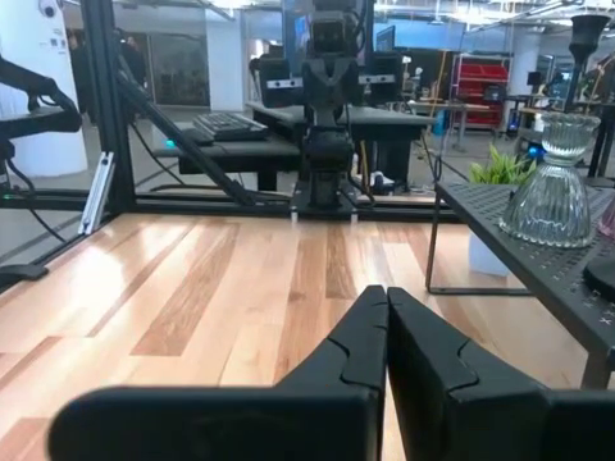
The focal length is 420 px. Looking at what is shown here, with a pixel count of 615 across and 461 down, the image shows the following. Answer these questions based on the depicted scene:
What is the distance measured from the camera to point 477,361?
0.06 metres

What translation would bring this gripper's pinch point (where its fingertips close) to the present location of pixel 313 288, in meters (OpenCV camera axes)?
(-0.013, 0.051, 0.403)

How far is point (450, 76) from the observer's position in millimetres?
4104

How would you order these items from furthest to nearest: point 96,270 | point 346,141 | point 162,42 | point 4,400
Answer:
point 162,42, point 346,141, point 96,270, point 4,400

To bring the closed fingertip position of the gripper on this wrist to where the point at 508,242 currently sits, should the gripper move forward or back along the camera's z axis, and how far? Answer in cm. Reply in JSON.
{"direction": "forward", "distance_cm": 18.5}

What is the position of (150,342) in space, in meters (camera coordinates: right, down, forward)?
(-0.145, 0.105, 0.404)

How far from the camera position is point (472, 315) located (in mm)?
453

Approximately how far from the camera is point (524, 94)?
13.319 feet

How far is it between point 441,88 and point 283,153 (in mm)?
3648

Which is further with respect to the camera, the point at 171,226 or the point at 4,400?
the point at 171,226

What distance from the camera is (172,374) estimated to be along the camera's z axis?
0.36m

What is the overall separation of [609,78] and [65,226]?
168.66 inches

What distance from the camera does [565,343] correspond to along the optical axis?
0.40 m

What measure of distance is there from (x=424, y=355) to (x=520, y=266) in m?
0.22

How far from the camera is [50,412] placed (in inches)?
12.64

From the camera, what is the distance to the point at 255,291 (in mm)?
502

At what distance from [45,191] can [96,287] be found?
38.7 cm

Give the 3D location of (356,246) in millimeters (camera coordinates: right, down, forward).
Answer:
(77, 25, 637)

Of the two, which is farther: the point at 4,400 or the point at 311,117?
the point at 311,117

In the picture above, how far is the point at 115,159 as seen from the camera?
728 millimetres

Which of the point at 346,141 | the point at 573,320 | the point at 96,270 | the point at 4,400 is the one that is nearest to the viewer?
the point at 573,320

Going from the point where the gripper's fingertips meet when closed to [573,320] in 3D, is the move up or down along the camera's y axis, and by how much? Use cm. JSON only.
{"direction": "down", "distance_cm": 2.7}

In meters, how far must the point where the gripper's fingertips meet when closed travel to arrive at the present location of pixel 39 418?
0.32

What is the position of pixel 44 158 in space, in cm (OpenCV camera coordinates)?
(-197.6, -54.6, 334.4)

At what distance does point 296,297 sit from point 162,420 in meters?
0.46

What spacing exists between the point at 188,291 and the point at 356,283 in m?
0.20
